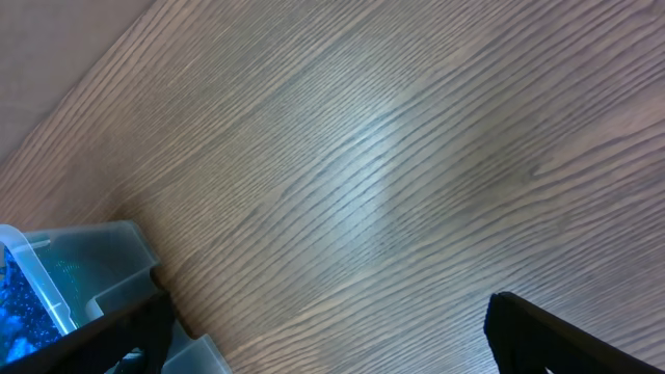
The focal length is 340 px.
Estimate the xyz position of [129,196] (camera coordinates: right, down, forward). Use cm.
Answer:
(-24.5, 1.4, 41.0)

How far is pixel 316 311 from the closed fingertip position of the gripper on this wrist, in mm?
292

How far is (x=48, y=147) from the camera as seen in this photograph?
1.416 ft

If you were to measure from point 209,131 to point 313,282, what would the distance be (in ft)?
0.66

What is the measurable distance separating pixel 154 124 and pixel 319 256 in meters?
0.24

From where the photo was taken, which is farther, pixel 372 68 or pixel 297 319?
pixel 297 319

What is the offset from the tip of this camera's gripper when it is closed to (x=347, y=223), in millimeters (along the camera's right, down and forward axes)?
(19, 5, 255)

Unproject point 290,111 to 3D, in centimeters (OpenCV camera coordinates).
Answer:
(-4.1, -7.7, 35.2)

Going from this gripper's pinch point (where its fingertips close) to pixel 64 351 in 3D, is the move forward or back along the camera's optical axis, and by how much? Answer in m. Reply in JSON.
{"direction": "back", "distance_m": 0.035}

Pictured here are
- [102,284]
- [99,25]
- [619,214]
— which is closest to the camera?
[619,214]

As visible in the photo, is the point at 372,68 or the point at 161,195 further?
the point at 161,195

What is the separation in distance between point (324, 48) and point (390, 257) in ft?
0.72

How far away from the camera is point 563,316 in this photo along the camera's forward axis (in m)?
0.31

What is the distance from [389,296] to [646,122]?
27.4cm

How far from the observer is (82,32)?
1.192ft

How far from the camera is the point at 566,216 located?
0.30 metres

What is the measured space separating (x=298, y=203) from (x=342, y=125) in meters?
0.09

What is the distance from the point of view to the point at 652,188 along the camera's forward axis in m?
0.28

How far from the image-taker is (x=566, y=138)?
29.6 centimetres

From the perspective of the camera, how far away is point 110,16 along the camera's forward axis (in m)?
0.36

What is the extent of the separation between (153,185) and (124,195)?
0.150ft

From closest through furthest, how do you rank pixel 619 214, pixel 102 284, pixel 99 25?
pixel 619 214 → pixel 102 284 → pixel 99 25

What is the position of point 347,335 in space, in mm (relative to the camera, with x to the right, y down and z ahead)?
(19, 161, 362)

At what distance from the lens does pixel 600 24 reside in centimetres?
28.2

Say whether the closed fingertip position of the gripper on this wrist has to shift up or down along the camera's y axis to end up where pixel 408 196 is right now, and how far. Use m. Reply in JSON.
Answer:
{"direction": "up", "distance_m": 0.024}

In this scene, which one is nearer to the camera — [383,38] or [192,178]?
[383,38]

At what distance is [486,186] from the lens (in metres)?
0.32
